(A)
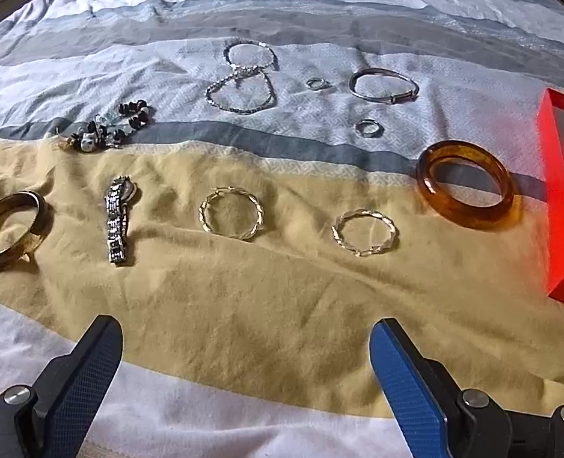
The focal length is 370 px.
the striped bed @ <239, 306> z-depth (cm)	18.1
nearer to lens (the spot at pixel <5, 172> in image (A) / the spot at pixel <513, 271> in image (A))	spot at pixel <513, 271> in image (A)
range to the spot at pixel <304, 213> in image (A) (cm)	23.0
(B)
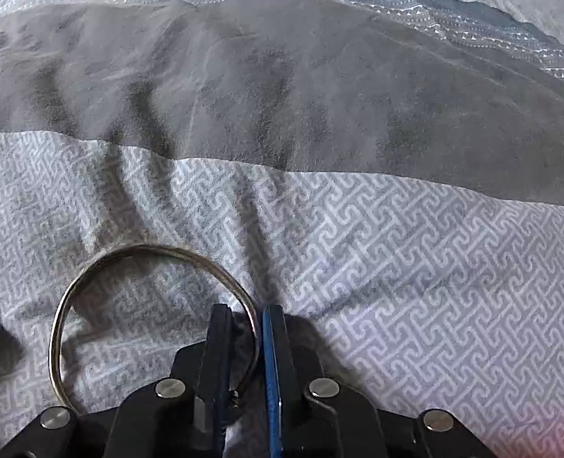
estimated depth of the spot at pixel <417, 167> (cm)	13.5
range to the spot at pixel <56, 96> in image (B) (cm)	14.9
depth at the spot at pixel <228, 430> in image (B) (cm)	8.7
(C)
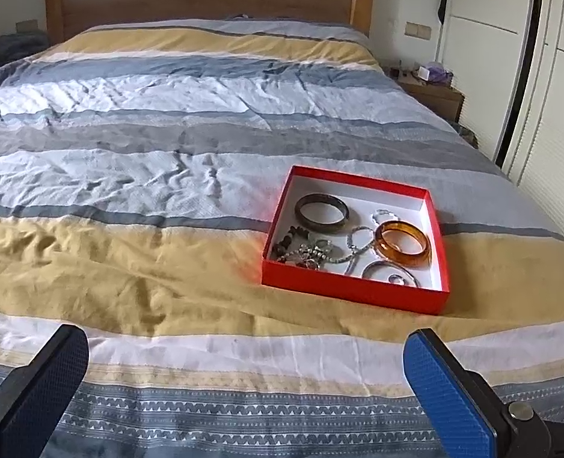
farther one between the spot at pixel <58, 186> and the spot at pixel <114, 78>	spot at pixel <114, 78>
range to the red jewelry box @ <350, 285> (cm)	37.1
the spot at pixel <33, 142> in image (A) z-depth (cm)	29.6
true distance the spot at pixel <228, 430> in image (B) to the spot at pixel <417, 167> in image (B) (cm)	11.1
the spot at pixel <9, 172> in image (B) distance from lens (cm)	12.4
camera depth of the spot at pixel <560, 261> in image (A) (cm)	17.4
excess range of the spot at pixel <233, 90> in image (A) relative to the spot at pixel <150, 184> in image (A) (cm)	7.9
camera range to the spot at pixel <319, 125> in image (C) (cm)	78.3
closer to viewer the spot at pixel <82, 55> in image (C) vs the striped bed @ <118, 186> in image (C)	striped bed @ <118, 186> in image (C)
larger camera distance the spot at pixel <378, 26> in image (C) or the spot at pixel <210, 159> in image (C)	spot at pixel <378, 26> in image (C)
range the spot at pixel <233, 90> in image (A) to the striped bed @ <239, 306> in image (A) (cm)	22.2
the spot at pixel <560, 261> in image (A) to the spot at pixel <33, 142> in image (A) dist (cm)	43.8
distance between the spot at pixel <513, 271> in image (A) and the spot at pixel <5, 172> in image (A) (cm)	41.1
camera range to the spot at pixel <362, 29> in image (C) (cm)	179.7
